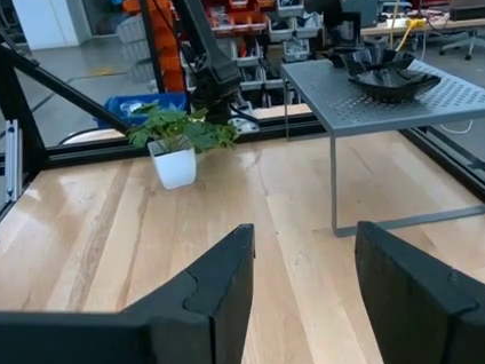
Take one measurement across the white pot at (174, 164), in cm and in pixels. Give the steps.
Real span ≈ 6.3 cm
Edges: (155, 167), (194, 156)
Span in pixels = sqrt((194 - 155)^2 + (167 - 156)^2) = 41 px
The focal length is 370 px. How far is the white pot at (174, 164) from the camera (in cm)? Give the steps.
Distance = focal length * real span / span in pixels = 370 * 6.3 / 41 = 56.9 cm
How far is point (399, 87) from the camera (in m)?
0.45
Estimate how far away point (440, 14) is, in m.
2.40
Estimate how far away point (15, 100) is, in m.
0.64
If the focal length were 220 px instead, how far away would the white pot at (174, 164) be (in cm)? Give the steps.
Distance = focal length * real span / span in pixels = 220 * 6.3 / 41 = 33.8 cm
